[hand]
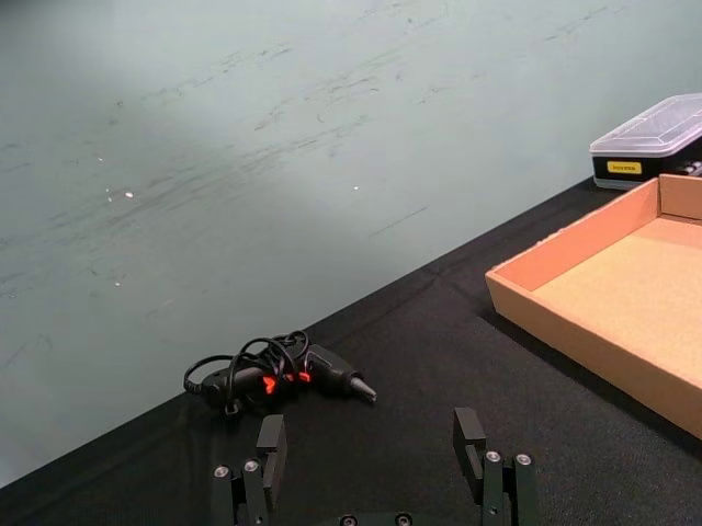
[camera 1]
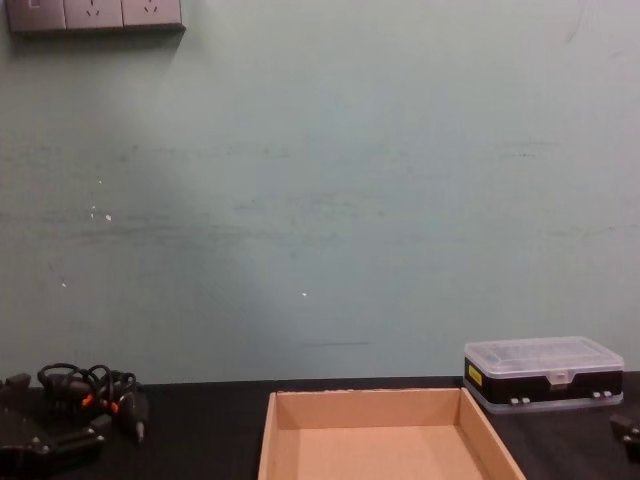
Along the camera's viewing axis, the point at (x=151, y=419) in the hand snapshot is 415 millimeters out.
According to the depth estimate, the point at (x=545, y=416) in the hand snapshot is 265 millimeters from the camera.
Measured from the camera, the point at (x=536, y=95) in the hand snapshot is 778 millimeters away.
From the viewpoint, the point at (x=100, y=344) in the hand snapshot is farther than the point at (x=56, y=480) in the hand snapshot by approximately 289 millimeters.
